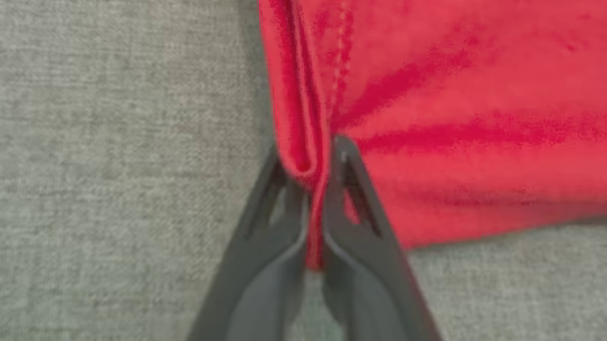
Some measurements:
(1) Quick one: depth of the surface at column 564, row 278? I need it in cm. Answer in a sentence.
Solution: The z-distance from the camera to the surface at column 564, row 278 is 12.2 centimeters.
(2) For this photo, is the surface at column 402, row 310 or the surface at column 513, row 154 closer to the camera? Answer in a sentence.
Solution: Of the two, the surface at column 402, row 310 and the surface at column 513, row 154, the one nearest the camera is the surface at column 402, row 310.
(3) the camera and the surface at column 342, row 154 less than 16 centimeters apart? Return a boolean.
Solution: True
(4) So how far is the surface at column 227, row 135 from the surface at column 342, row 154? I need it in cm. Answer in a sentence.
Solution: The vector from the surface at column 227, row 135 to the surface at column 342, row 154 has a length of 3.0 centimeters.
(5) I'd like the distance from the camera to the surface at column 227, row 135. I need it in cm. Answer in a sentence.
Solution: The distance between the lens and the surface at column 227, row 135 is 12.0 centimeters.
